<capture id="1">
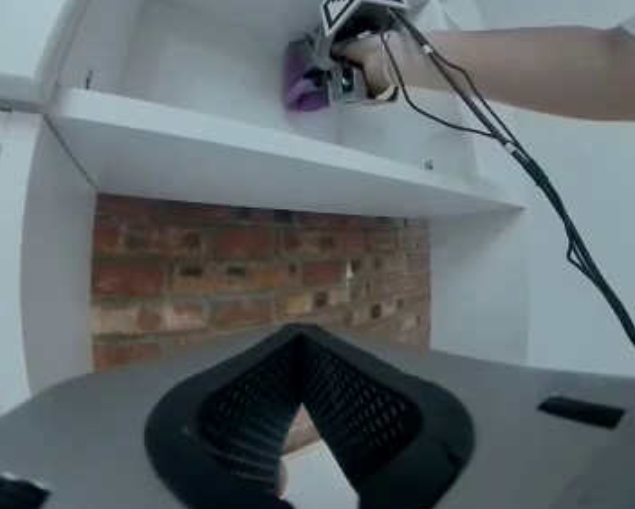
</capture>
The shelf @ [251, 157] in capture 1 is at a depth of 15.5 cm.
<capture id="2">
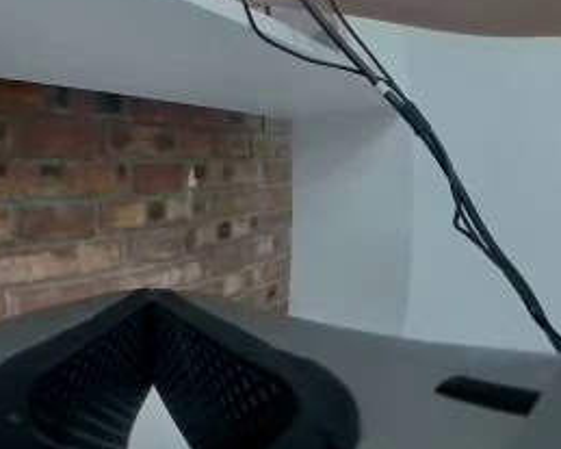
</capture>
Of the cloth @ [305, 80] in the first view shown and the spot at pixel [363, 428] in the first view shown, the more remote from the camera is the cloth @ [305, 80] in the first view shown.
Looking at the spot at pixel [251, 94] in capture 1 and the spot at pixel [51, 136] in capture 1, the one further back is the spot at pixel [251, 94] in capture 1.
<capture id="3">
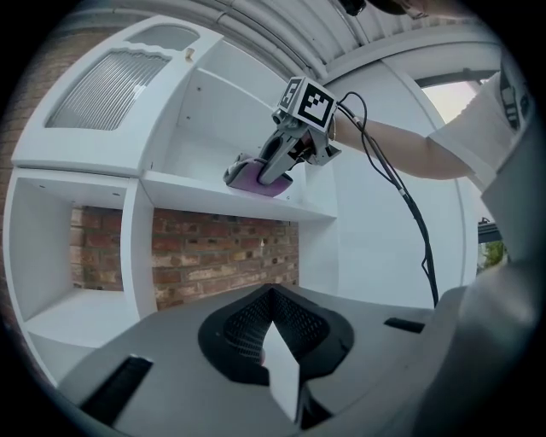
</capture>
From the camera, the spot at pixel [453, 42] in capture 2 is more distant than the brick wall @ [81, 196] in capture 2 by 11.4 cm.
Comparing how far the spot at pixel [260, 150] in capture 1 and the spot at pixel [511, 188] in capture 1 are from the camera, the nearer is the spot at pixel [260, 150] in capture 1.
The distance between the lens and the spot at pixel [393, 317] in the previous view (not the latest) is 67.0 cm.
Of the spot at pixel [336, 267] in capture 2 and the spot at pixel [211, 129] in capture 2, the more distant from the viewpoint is the spot at pixel [336, 267] in capture 2.
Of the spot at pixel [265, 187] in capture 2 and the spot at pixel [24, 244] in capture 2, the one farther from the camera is the spot at pixel [265, 187] in capture 2.
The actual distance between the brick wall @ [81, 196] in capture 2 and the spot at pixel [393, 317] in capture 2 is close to 59.2 cm.
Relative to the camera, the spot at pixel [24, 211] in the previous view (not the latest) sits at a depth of 33.9 cm.
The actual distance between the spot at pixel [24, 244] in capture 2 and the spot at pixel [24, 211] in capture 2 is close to 4.5 cm.
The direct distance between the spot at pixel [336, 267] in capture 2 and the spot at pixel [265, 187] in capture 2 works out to 24.2 cm.
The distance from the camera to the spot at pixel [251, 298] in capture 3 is 8.3 cm.
